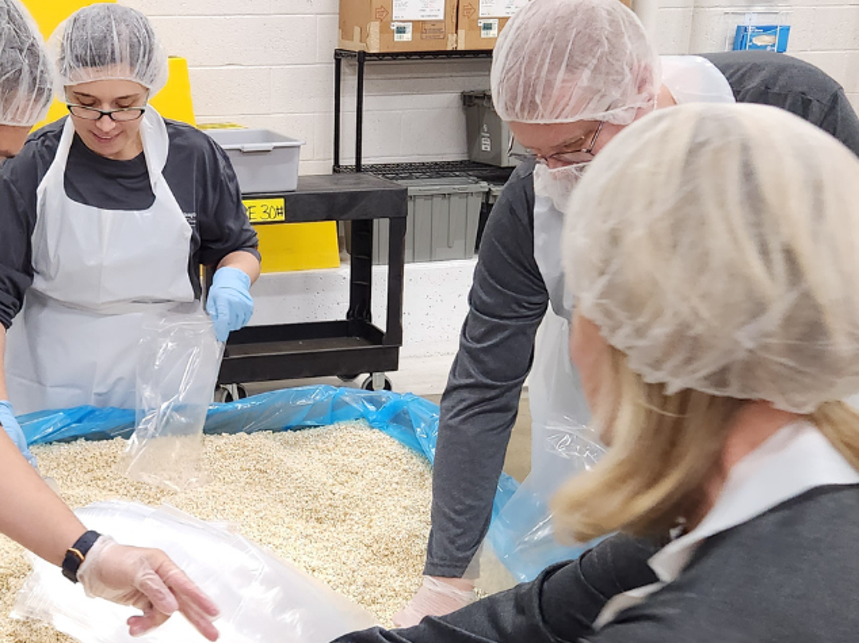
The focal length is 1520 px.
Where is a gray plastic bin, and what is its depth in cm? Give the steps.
Pixel: (439, 219)
Edges: (377, 263), (488, 184)
Size in the image = √((488 − 377)² + (263 − 184)²) = 136 px
Actual size ≈ 40.1 cm
Distance = focal length × actual size ÷ size in the image = 1520 × 40.1 ÷ 136 = 448.2 cm
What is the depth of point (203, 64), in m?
4.528
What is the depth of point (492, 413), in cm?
226.3
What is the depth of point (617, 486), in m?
1.447
